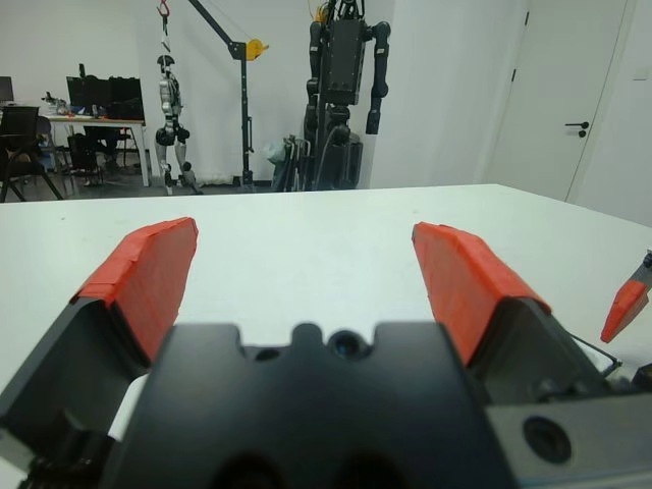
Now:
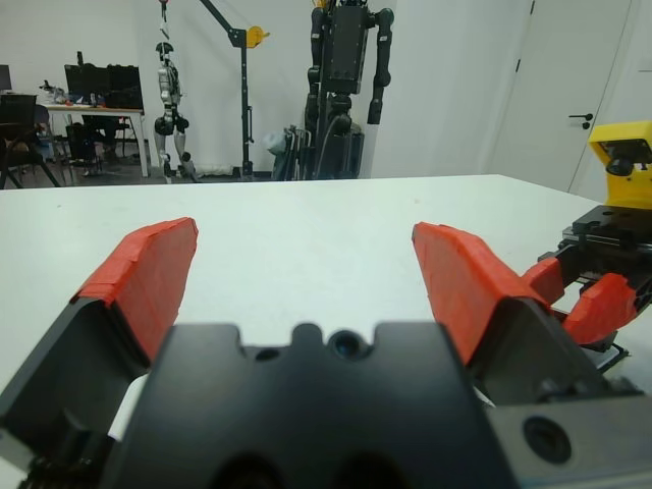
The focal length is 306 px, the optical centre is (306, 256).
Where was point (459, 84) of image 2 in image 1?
[456, 94]
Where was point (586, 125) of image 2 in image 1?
[582, 134]
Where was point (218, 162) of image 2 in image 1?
[218, 171]
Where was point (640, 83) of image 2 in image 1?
[635, 91]
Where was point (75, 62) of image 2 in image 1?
[77, 74]
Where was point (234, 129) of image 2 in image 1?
[235, 139]
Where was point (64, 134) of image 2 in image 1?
[66, 145]
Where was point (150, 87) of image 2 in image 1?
[151, 98]
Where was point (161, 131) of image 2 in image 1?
[162, 142]
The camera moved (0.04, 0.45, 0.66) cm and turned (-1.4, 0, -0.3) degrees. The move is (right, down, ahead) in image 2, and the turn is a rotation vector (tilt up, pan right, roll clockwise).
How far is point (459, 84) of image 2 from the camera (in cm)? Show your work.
In image 1: (456, 94)
Lens distortion: small
Without the rotation = (456, 94) rotated by (1.4, 0, 0.3) degrees = (459, 85)
Parallax in y = 85 − 84 = 1 px, too small to triangulate
Depth by eye ≈ 259.5 cm
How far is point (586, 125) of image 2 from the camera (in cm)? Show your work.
In image 1: (582, 134)
Lens distortion: small
Without the rotation = (582, 134) rotated by (1.4, 0, 0.3) degrees = (585, 127)
Parallax in y = 127 − 125 = 2 px, too small to triangulate
Depth by eye ≈ 208.2 cm
